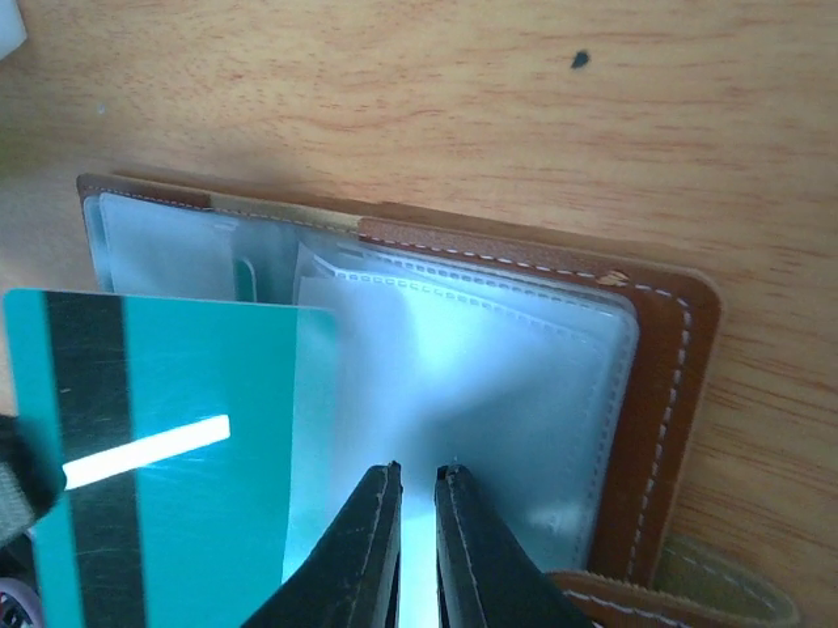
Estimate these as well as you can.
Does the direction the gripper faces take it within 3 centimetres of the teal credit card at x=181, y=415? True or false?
False
